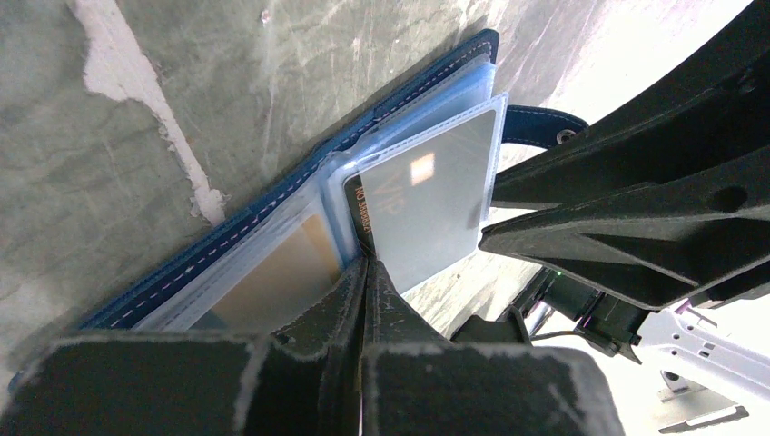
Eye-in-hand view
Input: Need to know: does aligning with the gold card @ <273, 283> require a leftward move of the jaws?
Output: yes
